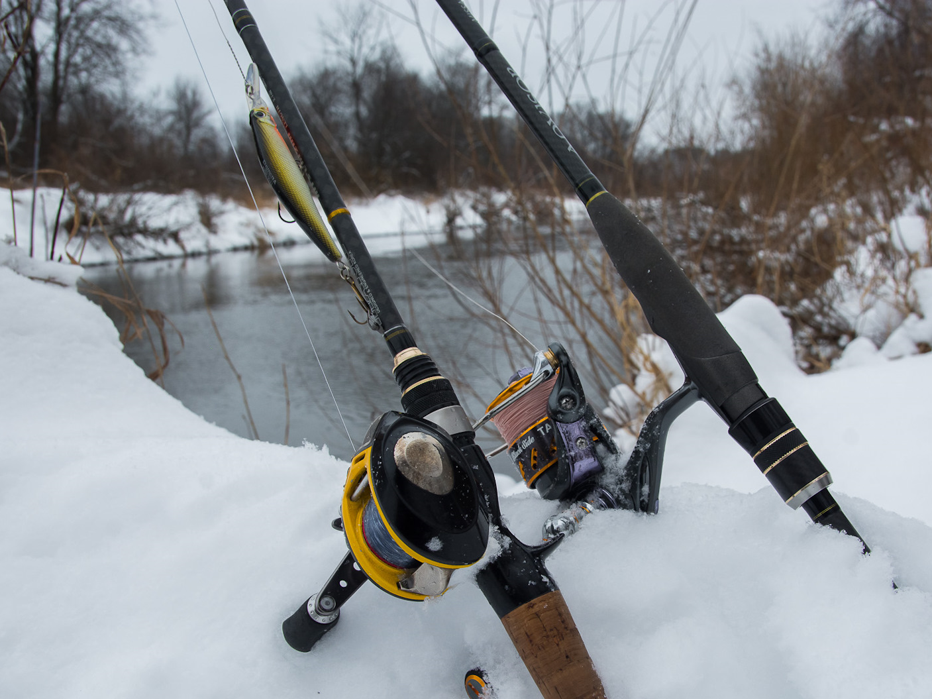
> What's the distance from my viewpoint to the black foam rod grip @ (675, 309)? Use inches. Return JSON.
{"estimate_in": 15.6}
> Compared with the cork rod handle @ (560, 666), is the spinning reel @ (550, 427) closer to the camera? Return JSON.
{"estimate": false}
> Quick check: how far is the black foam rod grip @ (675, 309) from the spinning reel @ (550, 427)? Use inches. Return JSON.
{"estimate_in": 3.2}
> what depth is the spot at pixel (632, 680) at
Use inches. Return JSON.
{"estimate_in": 13.3}
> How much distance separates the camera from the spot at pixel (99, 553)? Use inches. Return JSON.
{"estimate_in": 14.9}
